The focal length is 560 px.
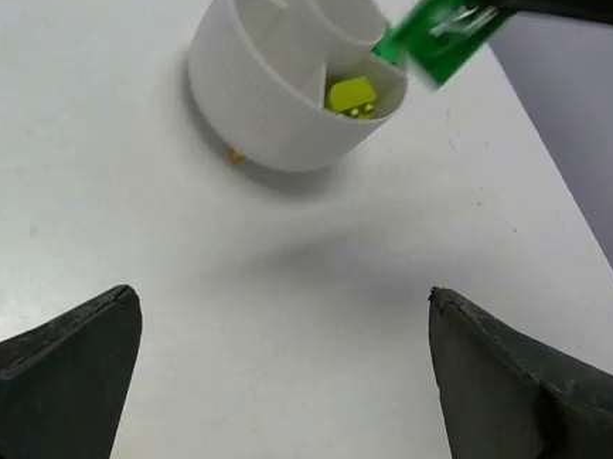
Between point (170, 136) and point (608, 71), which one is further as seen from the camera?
point (608, 71)

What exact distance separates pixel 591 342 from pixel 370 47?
1.346 feet

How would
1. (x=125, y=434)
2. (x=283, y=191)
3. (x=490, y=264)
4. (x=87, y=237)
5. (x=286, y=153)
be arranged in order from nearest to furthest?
1. (x=125, y=434)
2. (x=87, y=237)
3. (x=286, y=153)
4. (x=283, y=191)
5. (x=490, y=264)

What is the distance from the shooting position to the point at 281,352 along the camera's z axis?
0.370 metres

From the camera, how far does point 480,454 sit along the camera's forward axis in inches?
4.08

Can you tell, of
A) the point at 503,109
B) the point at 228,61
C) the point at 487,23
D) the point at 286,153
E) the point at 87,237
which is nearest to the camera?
the point at 487,23

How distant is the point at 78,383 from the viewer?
10.8 centimetres

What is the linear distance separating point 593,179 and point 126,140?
596 mm

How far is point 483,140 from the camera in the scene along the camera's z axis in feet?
2.044

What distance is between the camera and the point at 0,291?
291 millimetres

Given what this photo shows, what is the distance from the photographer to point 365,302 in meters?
0.430

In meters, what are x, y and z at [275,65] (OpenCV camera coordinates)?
(-0.021, -0.112, 0.382)

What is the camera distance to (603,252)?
67.6 cm

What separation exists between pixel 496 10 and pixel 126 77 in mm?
262

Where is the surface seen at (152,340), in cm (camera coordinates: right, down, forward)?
(-9.1, 6.5, 32.5)

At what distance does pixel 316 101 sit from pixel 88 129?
148mm

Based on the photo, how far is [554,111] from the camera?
28.95 inches

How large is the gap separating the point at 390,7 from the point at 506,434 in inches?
24.18

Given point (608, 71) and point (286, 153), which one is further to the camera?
point (608, 71)

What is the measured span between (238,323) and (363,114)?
16.6cm

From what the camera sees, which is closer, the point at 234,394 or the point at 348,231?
the point at 234,394

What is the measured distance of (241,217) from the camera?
1.303 ft

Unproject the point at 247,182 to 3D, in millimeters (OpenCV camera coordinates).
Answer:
(-44, -35, 414)
